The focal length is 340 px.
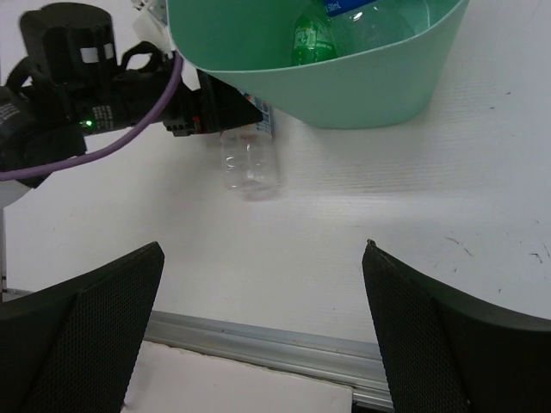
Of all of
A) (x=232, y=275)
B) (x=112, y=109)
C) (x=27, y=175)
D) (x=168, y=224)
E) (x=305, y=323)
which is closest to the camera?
(x=27, y=175)

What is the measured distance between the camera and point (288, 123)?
481 mm

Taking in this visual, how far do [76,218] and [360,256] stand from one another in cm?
54.1

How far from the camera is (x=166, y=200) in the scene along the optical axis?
56.5 cm

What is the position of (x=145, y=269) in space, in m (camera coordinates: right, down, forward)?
(-0.051, 0.023, 0.131)

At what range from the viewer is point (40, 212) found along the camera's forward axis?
68.9 centimetres

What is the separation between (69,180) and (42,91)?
394 mm

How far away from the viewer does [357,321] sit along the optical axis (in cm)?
45.4

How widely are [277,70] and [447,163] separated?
28.7cm

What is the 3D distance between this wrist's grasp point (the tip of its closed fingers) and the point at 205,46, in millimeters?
199

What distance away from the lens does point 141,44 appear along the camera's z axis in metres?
0.370

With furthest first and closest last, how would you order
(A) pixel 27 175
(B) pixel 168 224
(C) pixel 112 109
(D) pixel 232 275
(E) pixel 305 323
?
(B) pixel 168 224 > (D) pixel 232 275 > (E) pixel 305 323 > (C) pixel 112 109 > (A) pixel 27 175

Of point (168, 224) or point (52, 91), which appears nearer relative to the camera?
point (52, 91)

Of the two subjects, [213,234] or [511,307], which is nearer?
[511,307]

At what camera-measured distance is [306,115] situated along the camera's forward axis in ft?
1.174

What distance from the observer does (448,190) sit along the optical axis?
1.337 feet

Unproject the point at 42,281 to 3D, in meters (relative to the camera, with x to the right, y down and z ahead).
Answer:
(-0.485, 0.146, 0.693)

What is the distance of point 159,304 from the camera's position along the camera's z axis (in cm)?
57.9

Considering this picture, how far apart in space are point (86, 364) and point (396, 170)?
40.7 centimetres

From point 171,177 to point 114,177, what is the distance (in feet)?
0.427

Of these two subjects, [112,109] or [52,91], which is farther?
[112,109]

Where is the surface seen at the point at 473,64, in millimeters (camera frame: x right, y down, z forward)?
(234, -174, 393)

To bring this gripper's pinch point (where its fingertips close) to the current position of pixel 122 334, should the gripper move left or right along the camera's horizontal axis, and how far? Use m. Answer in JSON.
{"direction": "left", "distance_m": 0.045}

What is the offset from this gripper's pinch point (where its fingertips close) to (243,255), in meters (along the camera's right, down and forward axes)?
(-0.043, 0.051, 0.365)

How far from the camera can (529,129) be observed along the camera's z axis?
0.375m

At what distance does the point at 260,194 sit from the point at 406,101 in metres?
0.248

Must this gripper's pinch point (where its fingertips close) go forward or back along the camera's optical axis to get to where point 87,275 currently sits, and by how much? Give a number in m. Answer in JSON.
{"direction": "back", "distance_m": 0.043}
